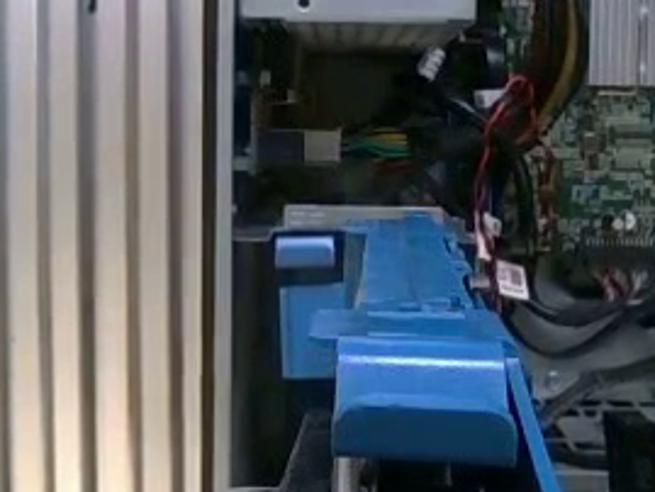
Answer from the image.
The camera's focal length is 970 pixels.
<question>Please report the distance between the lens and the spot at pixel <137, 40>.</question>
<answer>407 mm</answer>
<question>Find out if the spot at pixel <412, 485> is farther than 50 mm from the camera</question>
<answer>yep</answer>
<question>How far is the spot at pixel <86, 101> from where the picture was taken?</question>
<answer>411 mm</answer>
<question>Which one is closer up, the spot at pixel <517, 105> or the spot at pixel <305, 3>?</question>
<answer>the spot at pixel <305, 3></answer>
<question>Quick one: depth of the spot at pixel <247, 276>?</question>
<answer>278 mm</answer>
